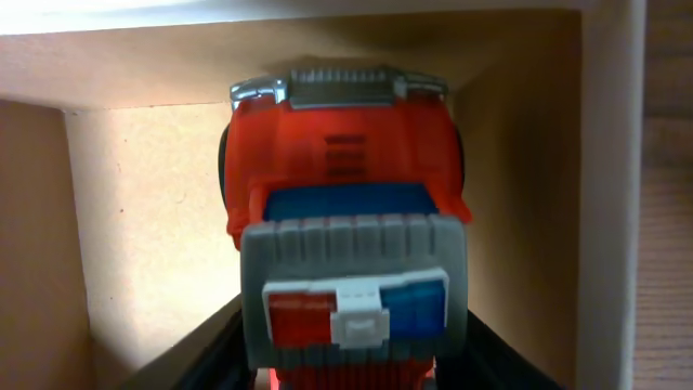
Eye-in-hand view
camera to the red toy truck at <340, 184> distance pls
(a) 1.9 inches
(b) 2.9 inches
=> b
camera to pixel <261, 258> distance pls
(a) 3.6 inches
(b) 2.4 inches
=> b
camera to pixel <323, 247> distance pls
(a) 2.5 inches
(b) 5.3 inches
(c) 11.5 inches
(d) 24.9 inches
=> a
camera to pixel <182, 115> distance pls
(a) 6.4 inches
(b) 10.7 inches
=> a
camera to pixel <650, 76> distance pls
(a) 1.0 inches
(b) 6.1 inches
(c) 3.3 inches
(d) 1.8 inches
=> b
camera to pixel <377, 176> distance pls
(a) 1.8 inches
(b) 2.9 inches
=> b
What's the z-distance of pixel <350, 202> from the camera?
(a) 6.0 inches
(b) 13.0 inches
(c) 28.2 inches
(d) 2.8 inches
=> d
